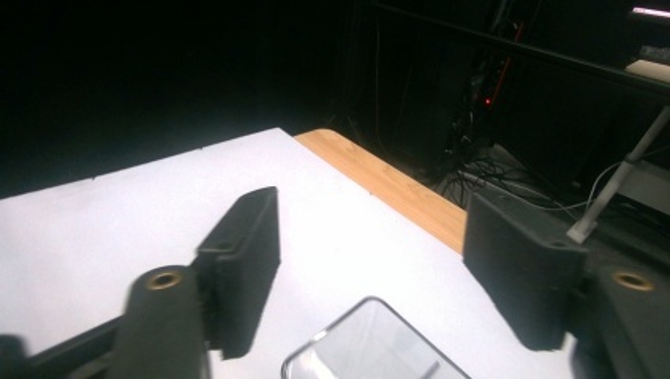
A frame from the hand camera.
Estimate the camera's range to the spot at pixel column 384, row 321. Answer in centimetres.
Depth: 17.0 centimetres.

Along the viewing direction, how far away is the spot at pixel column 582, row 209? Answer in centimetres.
I'd say 158.7 centimetres.

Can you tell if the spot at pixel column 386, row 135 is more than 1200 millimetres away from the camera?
Yes

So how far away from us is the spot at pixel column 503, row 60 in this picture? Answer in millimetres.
Its depth is about 1707 millimetres.

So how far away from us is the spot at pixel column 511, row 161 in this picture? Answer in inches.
It's 77.6 inches away.

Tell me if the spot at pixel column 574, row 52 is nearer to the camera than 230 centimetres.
Yes

